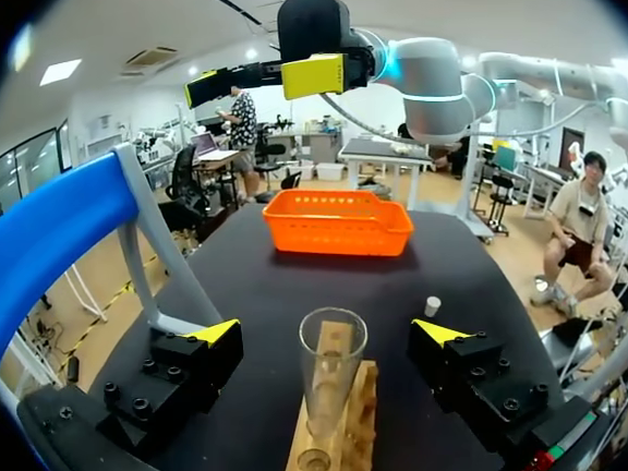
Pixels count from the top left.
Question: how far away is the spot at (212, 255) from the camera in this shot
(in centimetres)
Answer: Roughly 47.3 cm

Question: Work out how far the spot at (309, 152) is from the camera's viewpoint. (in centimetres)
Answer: Roughly 371.6 cm

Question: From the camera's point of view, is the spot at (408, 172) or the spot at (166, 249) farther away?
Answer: The spot at (408, 172)

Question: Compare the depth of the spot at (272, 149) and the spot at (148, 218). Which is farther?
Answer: The spot at (272, 149)

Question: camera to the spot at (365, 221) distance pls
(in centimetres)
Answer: Roughly 40.6 cm

